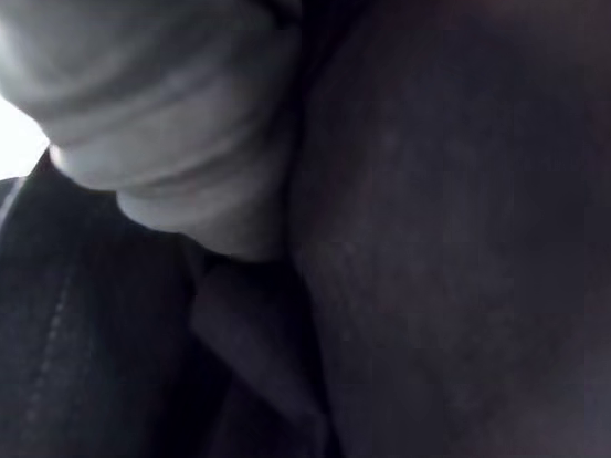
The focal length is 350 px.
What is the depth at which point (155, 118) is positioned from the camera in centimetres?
8.6

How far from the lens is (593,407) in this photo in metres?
0.080

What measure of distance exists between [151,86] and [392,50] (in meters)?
0.059

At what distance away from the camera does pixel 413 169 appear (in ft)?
0.292

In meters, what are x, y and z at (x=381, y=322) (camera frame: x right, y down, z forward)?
(0.020, 0.025, 0.094)

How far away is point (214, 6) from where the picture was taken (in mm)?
81

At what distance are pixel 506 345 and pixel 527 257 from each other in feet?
0.072

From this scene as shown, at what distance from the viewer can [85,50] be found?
76 millimetres

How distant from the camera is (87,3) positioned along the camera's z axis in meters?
0.072

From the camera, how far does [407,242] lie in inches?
3.56

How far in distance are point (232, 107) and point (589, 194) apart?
82mm

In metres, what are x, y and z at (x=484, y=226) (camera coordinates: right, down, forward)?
(0.042, -0.001, 0.086)

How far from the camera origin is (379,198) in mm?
91

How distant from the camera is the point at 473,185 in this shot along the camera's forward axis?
0.283 ft

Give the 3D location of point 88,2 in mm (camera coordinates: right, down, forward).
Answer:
(-45, -47, 72)

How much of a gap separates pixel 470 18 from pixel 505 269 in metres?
0.058

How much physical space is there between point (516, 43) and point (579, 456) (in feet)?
0.311
